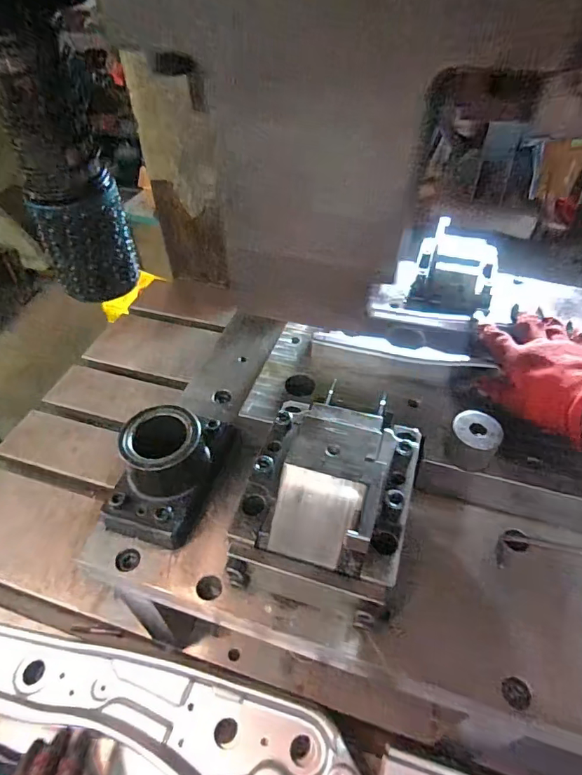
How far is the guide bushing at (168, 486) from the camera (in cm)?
42.8
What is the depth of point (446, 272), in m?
0.563
